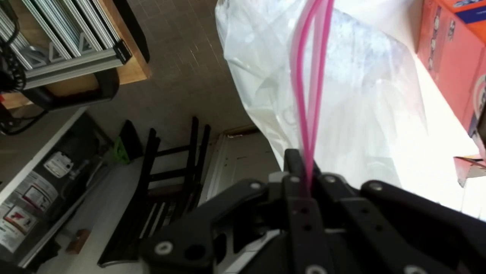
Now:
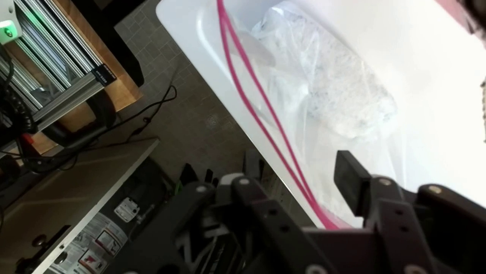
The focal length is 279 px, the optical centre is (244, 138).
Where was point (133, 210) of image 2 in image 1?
[67, 165]
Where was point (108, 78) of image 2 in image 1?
[126, 55]
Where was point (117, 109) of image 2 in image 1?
[121, 82]
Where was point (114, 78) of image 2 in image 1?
[130, 55]
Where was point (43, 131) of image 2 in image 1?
[23, 92]
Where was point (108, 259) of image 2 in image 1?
[38, 216]
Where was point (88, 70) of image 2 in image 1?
[109, 45]
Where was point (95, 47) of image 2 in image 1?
[114, 21]
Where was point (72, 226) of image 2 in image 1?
[4, 183]
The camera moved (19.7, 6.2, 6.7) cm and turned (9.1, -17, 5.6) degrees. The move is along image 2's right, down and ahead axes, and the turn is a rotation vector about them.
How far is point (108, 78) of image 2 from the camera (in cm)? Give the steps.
Match in image 1: (126, 55)
Lens distortion: small
With the camera's turn undone = (126, 55) rotated by (-9.1, 17, -5.6) degrees = (213, 113)
Disparity in x = 213 - 108 = 105 px
Pixels from centre = 213 - 244 = -31 px
Depth = (focal length × move right - pixels from centre × move ahead) / disparity = (279 × 19.7 - (-31) × 6.7) / 105 = (5496.3 - (-207.7)) / 105 = 5704 / 105 = 54.3 cm
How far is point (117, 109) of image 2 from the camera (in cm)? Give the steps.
Match in image 1: (121, 82)
Lens distortion: small
With the camera's turn undone = (121, 82) rotated by (-9.1, 17, -5.6) degrees = (210, 137)
Disparity in x = 210 - 117 = 93 px
Pixels from centre = 210 - 244 = -34 px
Depth = (focal length × move right - pixels from centre × move ahead) / disparity = (279 × 19.7 - (-34) × 6.7) / 93 = (5496.3 - (-227.8)) / 93 = 5724.1 / 93 = 61.5 cm
